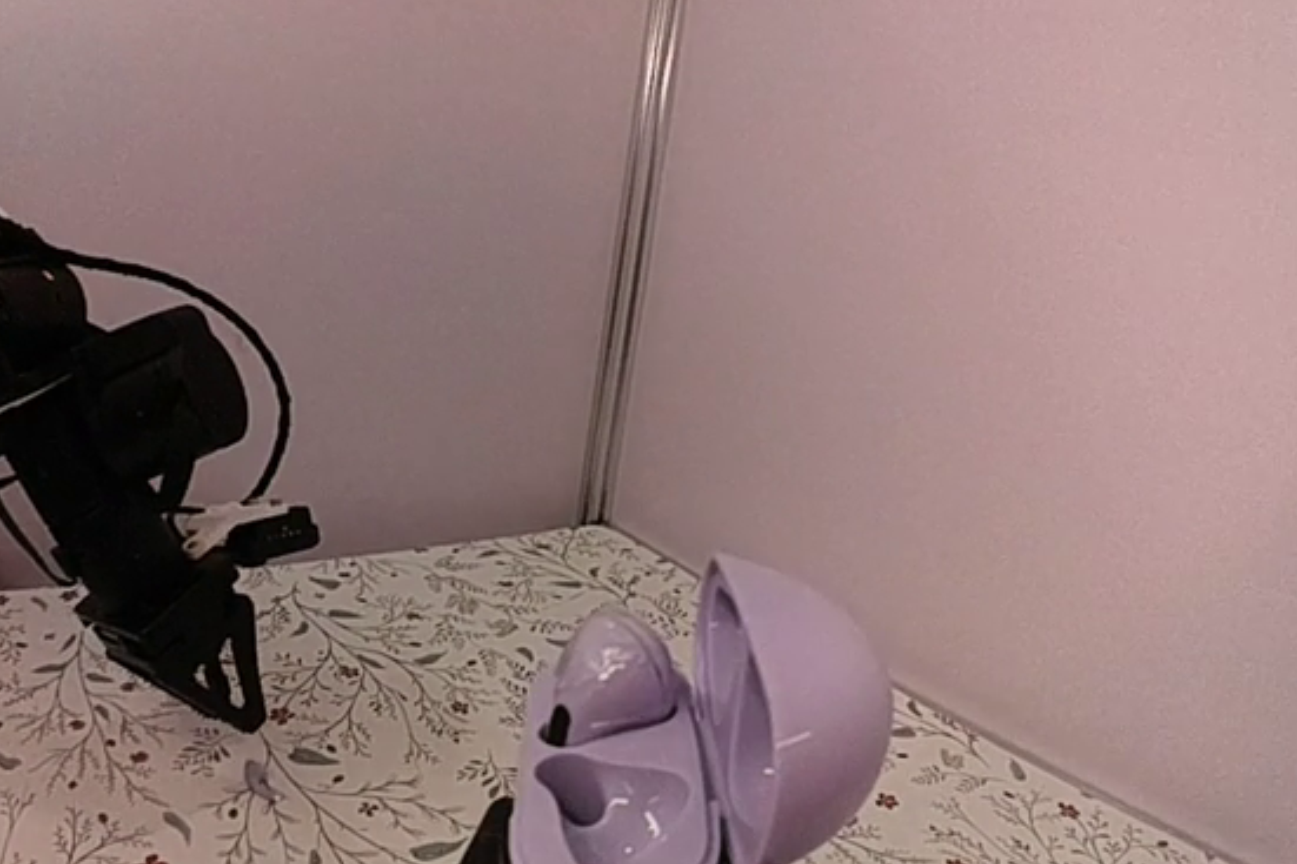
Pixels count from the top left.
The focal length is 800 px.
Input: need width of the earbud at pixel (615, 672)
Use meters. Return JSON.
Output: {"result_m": 0.014}
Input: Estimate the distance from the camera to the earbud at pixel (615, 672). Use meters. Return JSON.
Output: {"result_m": 0.085}
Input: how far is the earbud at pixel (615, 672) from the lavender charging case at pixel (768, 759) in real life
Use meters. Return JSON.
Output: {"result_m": 0.022}
